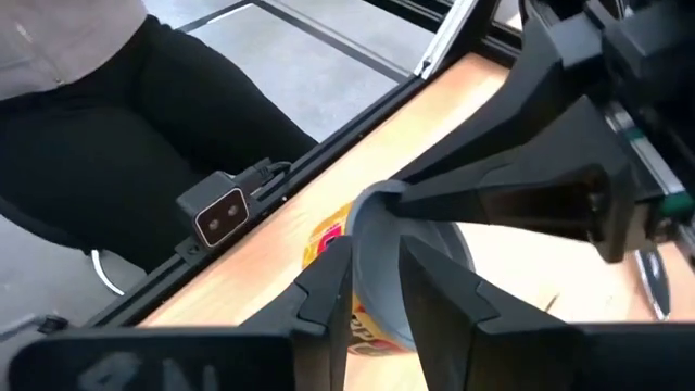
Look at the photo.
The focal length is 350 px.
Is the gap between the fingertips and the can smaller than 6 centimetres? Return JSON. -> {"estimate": true}
